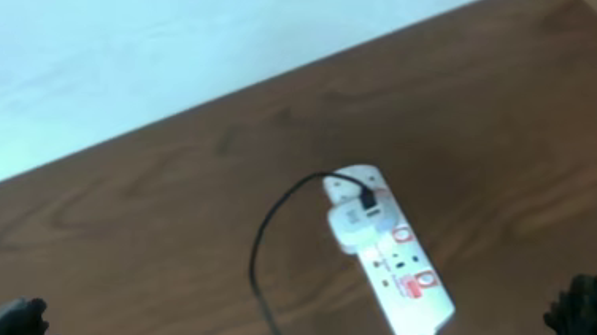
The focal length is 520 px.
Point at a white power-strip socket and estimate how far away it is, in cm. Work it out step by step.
Pixel: (405, 281)
Opposite edges: (363, 265), (415, 236)
Apparent size = √((415 - 363)² + (265 - 236)²) = 60 px
True size ≈ 6.6 cm
Distance = focal length · true size / apparent size = 520 · 6.6 / 60 = 57.2 cm
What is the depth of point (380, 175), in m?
0.636
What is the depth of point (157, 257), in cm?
63.0
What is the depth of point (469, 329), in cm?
51.4
